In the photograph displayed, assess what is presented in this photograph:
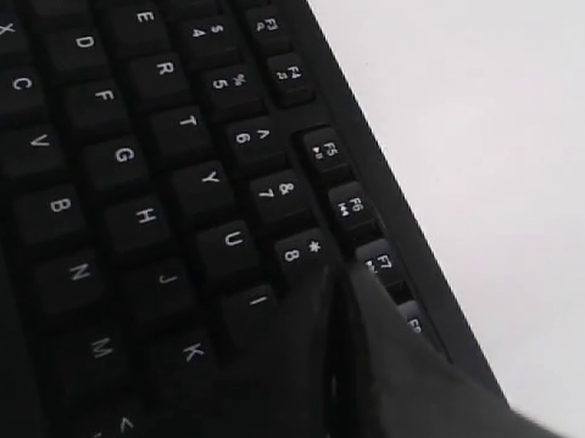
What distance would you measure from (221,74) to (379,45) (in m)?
0.076

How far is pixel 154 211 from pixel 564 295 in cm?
14.1

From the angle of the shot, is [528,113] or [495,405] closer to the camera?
[495,405]

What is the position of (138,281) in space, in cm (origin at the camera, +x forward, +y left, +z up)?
(15.4, 3.8, -1.5)

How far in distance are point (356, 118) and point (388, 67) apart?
4.9 centimetres

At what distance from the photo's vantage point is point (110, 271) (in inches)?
6.11

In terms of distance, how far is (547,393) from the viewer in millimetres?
193

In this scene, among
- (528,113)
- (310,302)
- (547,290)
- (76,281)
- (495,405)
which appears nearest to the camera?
(495,405)

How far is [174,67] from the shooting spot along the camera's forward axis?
17.7cm

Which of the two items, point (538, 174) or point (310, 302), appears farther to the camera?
point (538, 174)

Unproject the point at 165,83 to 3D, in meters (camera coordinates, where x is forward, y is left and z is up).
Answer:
(0.175, 0.037, 0.040)

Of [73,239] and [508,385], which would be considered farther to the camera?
[508,385]

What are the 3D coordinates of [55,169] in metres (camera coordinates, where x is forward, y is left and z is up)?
(0.160, 0.061, 0.013)

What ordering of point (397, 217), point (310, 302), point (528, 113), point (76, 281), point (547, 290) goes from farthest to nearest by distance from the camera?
point (528, 113)
point (547, 290)
point (397, 217)
point (76, 281)
point (310, 302)

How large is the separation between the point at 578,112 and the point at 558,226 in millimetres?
55

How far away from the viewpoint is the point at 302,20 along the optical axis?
196 millimetres

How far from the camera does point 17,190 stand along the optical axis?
0.519ft

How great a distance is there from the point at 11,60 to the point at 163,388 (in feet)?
0.325

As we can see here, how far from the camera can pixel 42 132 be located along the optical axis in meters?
0.163

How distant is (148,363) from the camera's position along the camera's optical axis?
0.148 meters

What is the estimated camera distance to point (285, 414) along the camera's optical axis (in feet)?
0.215

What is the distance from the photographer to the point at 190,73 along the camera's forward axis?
0.182 meters

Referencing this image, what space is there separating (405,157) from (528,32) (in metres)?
0.091
